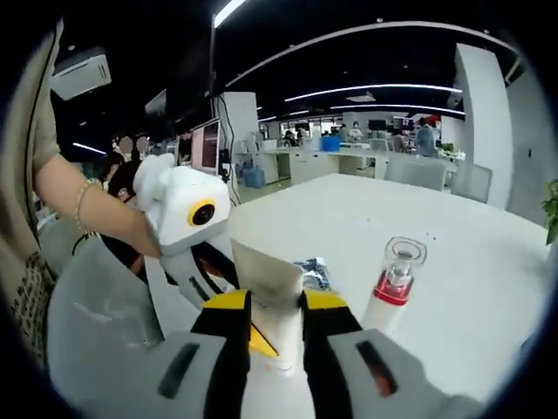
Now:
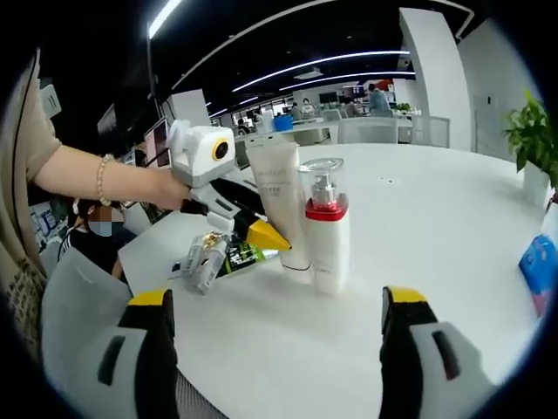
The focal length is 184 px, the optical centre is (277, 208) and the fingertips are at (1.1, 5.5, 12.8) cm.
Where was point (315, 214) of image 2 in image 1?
[384, 296]
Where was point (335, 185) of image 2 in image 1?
[412, 273]
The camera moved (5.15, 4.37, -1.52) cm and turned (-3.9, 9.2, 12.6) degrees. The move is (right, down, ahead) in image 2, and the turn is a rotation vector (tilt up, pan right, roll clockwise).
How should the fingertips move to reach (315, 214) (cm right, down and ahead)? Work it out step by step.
Same point in image 1: (384, 296)
Lens distortion: too large to triangulate
Depth by eye ≈ 16.4 cm
Right of the camera = (x − centre x) × depth / focal length = (315 − 277) × 16.4 / 184 = 3.4 cm
Down from the camera = (y − centre y) × depth / focal length = (214 − 208) × 16.4 / 184 = 0.5 cm
Offset = (right, down, depth) − fingertips = (3.4, 0.5, 16.4) − (1.1, 5.5, 12.8) = (2.3, -5.0, 3.6) cm
Between the fingers? no
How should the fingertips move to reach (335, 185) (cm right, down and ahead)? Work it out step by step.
Same point in image 1: (412, 273)
Lens distortion: too large to triangulate
Depth by eye ≈ 15.7 cm
Right of the camera ≈ 5.2 cm
Down from the camera ≈ -2.1 cm
Offset = (right, down, depth) − fingertips = (5.2, -2.1, 15.7) − (1.1, 5.5, 12.8) = (4.1, -7.6, 2.9) cm
Between the fingers? no
